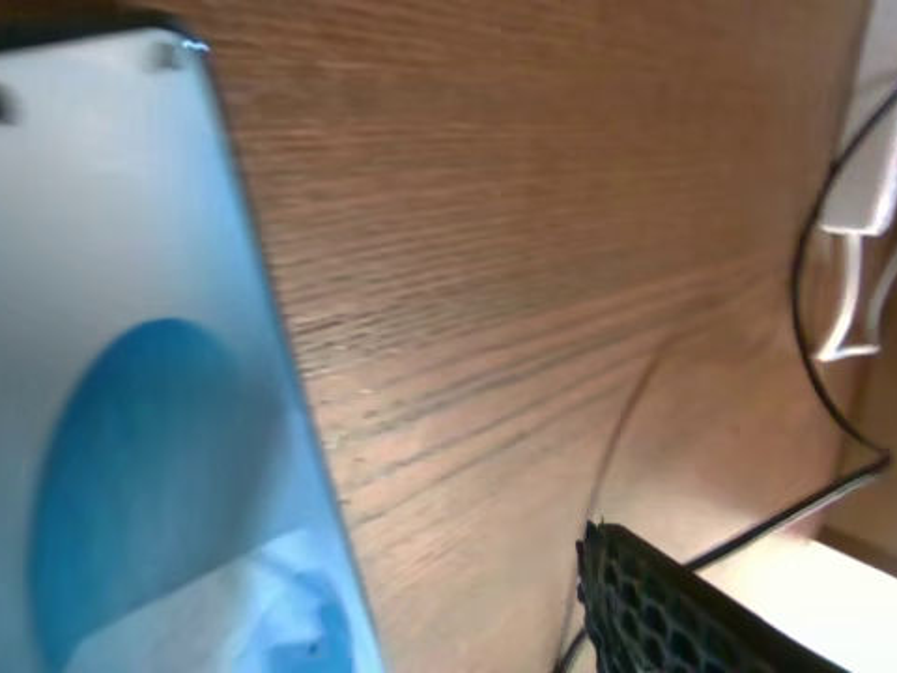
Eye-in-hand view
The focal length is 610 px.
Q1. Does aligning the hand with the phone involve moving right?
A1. No

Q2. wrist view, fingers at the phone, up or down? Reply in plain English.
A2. Aiming the end effector at the phone requires, in the camera image, a move up.

